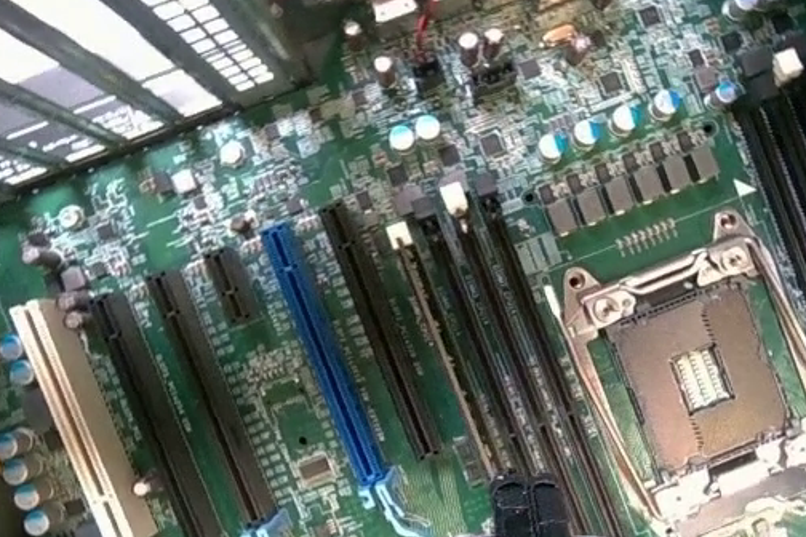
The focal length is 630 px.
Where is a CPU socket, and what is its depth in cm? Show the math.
Position in the image: (694, 369)
Opposite edges: (659, 265), (754, 497)
Apparent span = √((754 − 659)² + (497 − 265)²) = 251 px
Actual span ≈ 8.4 cm
Distance = focal length × actual span ÷ apparent span = 630 × 8.4 ÷ 251 = 21.1 cm
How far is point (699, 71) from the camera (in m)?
0.213
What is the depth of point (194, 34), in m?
0.157
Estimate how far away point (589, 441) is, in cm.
21.5
